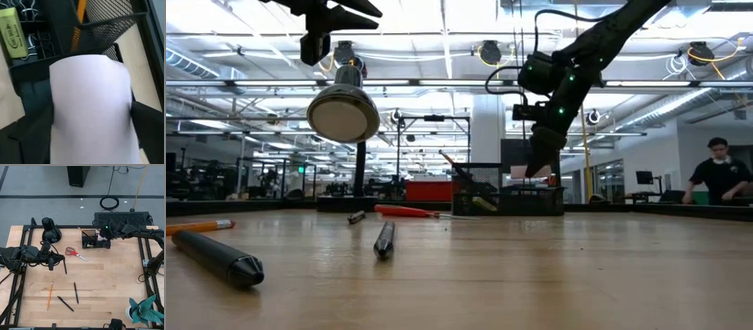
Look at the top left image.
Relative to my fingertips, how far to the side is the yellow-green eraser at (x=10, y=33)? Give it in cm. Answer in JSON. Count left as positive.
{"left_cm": 7.7}
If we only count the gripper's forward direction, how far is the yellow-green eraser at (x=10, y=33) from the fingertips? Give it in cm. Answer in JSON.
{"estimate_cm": 6.9}
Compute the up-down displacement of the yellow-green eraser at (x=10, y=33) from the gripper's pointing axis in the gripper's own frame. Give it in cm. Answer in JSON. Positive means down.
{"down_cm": -4.6}
